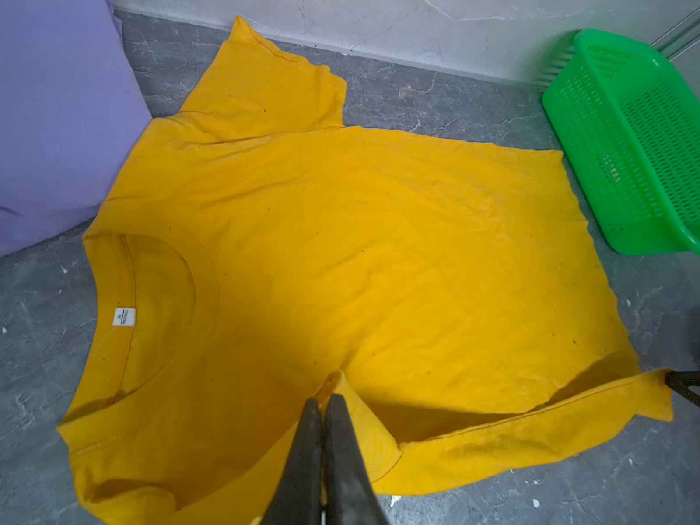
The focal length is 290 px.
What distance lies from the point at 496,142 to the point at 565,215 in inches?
5.89

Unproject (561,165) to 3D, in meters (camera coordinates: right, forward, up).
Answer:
(0.350, 0.518, 0.153)

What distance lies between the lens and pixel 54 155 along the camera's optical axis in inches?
8.39

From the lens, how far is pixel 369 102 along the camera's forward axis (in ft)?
1.344

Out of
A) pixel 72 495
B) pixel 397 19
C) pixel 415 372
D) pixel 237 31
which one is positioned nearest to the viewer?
pixel 72 495

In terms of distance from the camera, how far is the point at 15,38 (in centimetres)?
22.2

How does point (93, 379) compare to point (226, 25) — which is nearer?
point (93, 379)

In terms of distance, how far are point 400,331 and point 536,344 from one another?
0.185 metres

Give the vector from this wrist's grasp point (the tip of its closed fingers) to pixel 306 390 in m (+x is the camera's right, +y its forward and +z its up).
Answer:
(-0.032, 0.173, -0.062)

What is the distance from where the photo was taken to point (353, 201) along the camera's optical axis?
349 millimetres

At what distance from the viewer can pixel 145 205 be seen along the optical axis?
0.803 feet

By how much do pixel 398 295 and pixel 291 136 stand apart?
214 millimetres

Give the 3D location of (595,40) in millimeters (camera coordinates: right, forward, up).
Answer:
(396, 500, 338)

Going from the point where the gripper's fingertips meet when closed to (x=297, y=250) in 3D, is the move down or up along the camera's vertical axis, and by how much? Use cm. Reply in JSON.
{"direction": "up", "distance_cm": 5.9}

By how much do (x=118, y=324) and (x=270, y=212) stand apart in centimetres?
16.5

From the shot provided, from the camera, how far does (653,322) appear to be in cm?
47.9

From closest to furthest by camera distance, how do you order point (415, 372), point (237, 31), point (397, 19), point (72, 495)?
point (72, 495) < point (415, 372) < point (237, 31) < point (397, 19)

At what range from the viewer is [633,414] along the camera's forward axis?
389mm

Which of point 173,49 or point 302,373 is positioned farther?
point 173,49

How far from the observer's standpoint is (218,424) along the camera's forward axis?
9.39 inches

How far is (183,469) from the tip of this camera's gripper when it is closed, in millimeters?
202

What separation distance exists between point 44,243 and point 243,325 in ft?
0.584

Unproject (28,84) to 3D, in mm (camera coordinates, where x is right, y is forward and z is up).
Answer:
(-267, 215, 138)

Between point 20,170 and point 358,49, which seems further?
point 358,49

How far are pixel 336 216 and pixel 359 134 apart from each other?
120 millimetres

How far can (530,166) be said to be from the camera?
0.490 m

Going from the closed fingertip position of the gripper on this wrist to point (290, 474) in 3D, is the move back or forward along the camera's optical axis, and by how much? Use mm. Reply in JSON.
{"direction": "back", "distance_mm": 30}
